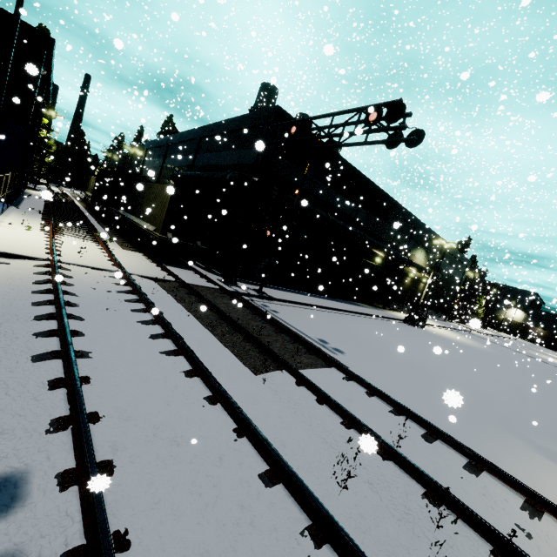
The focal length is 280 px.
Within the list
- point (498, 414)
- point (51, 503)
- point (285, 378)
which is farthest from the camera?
point (498, 414)

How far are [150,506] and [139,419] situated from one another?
129 cm

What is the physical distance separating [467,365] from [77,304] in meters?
19.5

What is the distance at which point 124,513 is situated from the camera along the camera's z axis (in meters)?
2.64

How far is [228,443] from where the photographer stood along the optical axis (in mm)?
3967

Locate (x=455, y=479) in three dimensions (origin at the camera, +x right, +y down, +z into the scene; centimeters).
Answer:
(316, 359, 497)

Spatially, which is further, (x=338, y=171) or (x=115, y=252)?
(x=338, y=171)

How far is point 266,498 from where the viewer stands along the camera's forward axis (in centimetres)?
331

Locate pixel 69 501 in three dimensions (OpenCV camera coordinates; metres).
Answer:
(-1.94, 2.07, 2.59)

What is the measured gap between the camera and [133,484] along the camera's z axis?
9.69 ft

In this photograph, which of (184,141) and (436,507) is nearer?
(436,507)

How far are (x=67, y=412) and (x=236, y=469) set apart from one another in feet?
7.47

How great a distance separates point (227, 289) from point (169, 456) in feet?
32.9

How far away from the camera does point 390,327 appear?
70.5 feet

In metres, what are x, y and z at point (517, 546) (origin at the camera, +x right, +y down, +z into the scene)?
(3.05, 3.43, 3.56)

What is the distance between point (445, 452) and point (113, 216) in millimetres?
27696

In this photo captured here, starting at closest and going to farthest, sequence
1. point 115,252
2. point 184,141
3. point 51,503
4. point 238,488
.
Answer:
point 51,503, point 238,488, point 115,252, point 184,141

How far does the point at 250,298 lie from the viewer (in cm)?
1473

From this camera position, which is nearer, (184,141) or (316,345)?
(316,345)

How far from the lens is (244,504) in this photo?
3152 millimetres

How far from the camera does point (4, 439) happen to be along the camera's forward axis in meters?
3.05

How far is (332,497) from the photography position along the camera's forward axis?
3588mm

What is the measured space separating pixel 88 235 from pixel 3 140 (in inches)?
351
